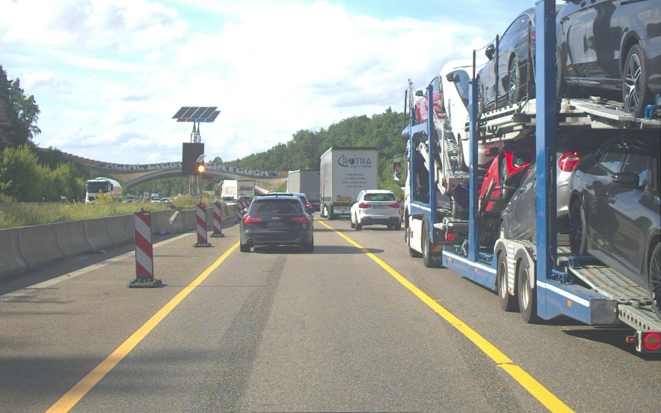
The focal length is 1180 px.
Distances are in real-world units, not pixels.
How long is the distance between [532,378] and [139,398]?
10.5 feet

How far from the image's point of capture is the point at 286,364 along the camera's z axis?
10421 mm

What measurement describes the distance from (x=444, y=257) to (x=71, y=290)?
7.55m

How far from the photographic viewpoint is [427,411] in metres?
8.25

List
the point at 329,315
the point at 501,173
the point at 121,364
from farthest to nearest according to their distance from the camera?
the point at 501,173 > the point at 329,315 > the point at 121,364

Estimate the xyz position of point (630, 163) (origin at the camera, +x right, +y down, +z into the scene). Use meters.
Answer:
(2.87, -0.36, 11.21)

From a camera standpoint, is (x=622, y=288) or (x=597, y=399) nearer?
(x=597, y=399)

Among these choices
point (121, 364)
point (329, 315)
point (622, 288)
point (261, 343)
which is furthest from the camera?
point (329, 315)

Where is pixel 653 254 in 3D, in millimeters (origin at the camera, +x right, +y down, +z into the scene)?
(2739, 436, 9916)

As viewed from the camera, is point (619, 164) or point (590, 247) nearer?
point (619, 164)

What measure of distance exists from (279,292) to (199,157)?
58729 millimetres

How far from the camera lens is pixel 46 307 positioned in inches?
619

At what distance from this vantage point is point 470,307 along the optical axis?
1542cm

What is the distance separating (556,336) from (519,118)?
3.29m

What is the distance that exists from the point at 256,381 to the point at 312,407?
1257 mm

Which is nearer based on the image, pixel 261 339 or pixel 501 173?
pixel 261 339

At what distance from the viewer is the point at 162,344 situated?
11.7 metres

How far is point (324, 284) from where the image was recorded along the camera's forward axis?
763 inches

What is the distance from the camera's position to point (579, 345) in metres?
11.5

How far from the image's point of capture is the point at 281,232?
2859 centimetres

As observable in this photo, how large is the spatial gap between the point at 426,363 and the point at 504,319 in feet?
12.6

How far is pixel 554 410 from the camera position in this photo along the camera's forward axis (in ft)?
27.1

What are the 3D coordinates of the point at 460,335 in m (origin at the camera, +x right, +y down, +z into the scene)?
(1.40, 1.40, 12.52)
